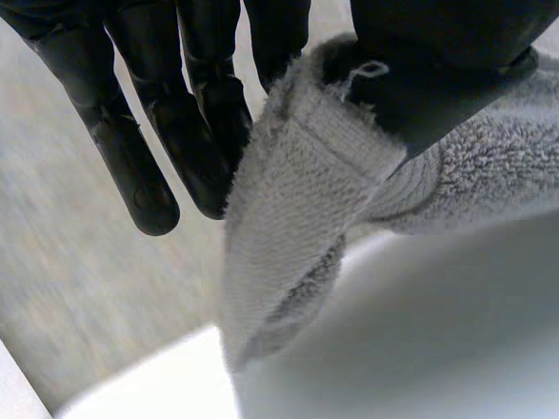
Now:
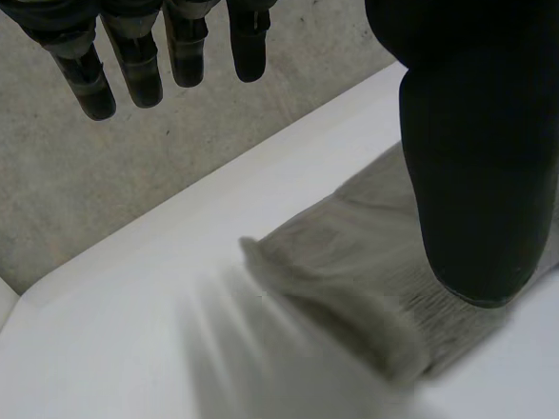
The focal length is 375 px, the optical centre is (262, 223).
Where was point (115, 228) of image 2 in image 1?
[169, 341]
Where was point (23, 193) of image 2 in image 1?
[77, 297]
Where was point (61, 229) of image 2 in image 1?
[111, 339]
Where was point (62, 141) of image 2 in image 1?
[127, 243]
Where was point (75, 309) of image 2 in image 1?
out of view
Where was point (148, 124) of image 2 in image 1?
[218, 229]
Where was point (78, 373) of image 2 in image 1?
out of view
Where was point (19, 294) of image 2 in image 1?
[52, 413]
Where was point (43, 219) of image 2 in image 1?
[93, 327]
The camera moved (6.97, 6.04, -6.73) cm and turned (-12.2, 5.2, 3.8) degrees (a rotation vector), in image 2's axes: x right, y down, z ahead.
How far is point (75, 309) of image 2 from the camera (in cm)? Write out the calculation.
In image 1: out of view, so can't triangulate
Depth by eye ≈ 45.1 cm
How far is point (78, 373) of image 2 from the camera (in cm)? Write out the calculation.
In image 1: out of view, so can't triangulate
Depth by eye ≈ 33.2 cm
